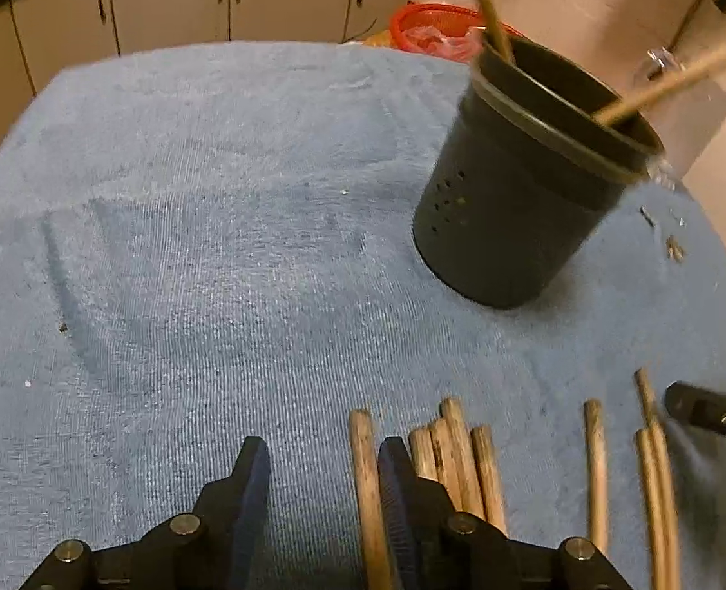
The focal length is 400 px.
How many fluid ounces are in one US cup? 8 fluid ounces
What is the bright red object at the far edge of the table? a basket
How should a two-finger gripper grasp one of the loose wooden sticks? gently across its narrow width
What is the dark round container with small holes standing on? a blue cloth
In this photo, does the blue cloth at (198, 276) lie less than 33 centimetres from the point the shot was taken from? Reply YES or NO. YES
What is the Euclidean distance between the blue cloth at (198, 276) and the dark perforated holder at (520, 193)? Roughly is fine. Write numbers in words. thirteen centimetres
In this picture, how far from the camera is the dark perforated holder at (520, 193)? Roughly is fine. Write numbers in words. thirteen centimetres
